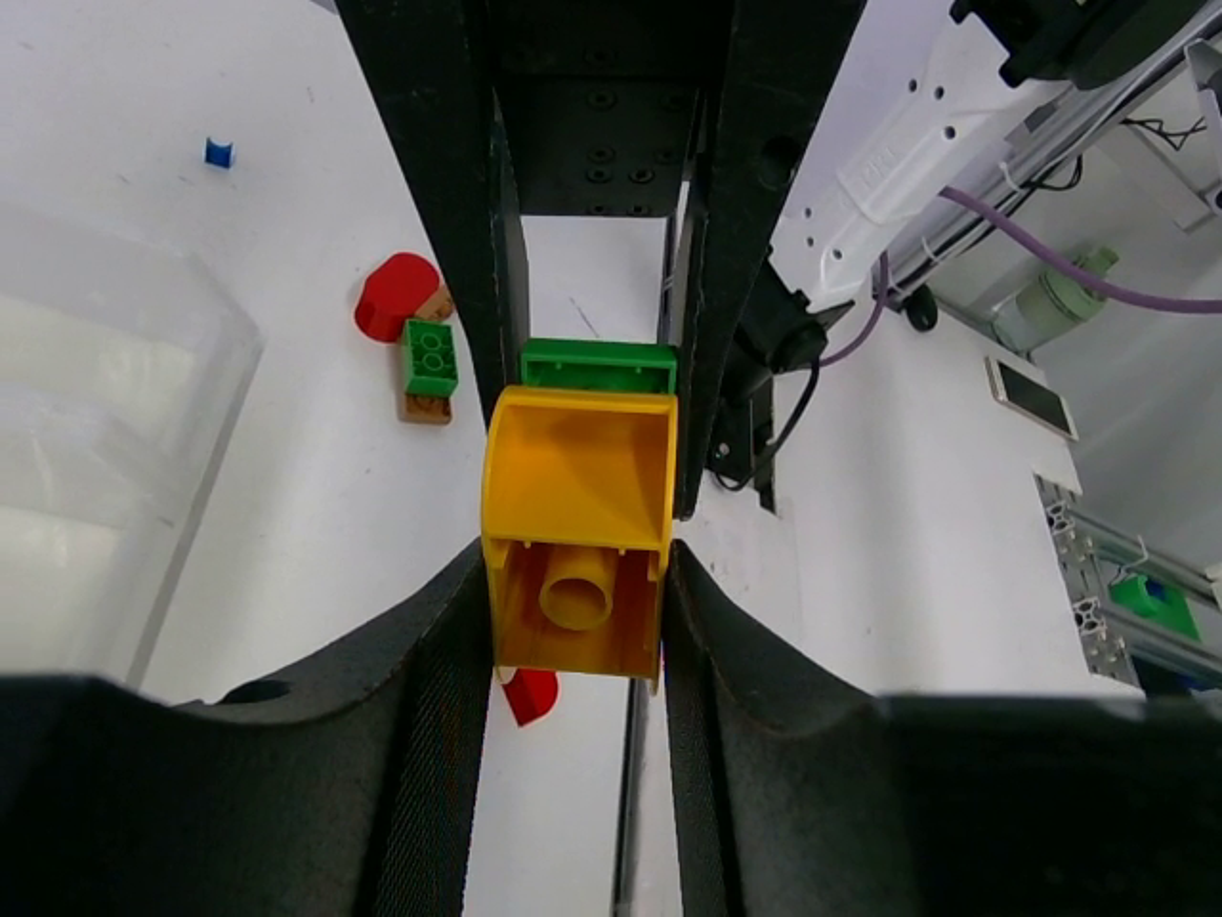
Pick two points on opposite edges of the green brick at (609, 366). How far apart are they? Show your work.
Actual size ≈ 3.1 cm
Endpoints: (521, 362), (674, 370)
Apparent size = √((674 - 521)² + (370 - 362)²) = 153 px
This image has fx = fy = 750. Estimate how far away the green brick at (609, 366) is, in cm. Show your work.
Depth = focal length × actual size / apparent size = 750 × 3.1 / 153 = 15.2 cm
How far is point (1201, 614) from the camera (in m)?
0.91
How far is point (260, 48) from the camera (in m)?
0.60
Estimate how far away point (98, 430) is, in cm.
32.5
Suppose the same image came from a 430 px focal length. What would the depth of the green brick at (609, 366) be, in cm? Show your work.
Depth = focal length × actual size / apparent size = 430 × 3.1 / 153 = 8.7 cm
